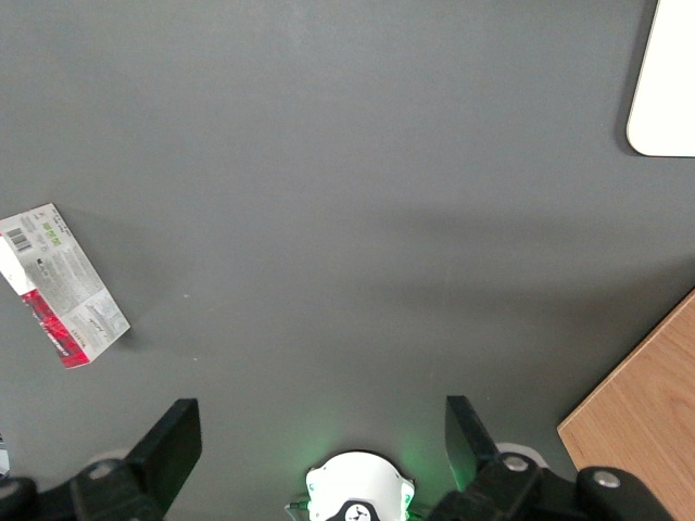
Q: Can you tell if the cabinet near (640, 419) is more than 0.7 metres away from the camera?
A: Nope.
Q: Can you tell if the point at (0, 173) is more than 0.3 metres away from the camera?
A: Yep.
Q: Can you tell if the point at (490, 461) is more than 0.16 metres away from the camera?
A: Nope.
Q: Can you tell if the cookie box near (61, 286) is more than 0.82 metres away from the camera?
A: Nope.
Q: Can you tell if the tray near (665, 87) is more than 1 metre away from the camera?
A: Nope.
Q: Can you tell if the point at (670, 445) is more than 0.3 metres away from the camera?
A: Yep.
